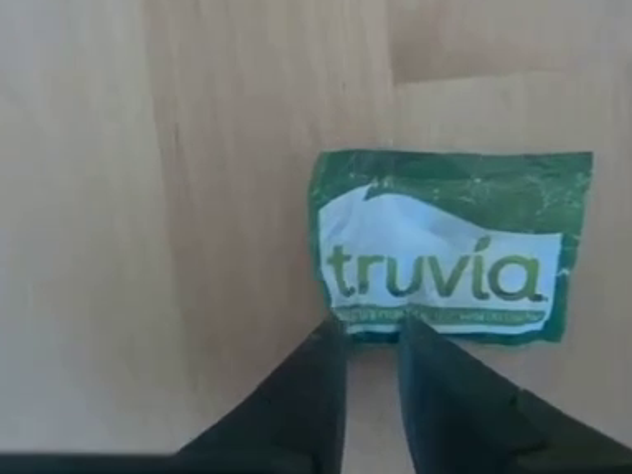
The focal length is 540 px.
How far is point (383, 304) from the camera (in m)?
0.096
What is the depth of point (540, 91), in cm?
9.4
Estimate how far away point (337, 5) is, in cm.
9.3
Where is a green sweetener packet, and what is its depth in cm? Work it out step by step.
Pixel: (446, 228)
Endpoints: (311, 245), (577, 249)
Size in pixels = √((577 - 311)² + (249 - 245)²) = 266 px
Actual size ≈ 4.6 cm
Distance = focal length · actual size / size in pixels = 540 · 4.6 / 266 = 9.3 cm
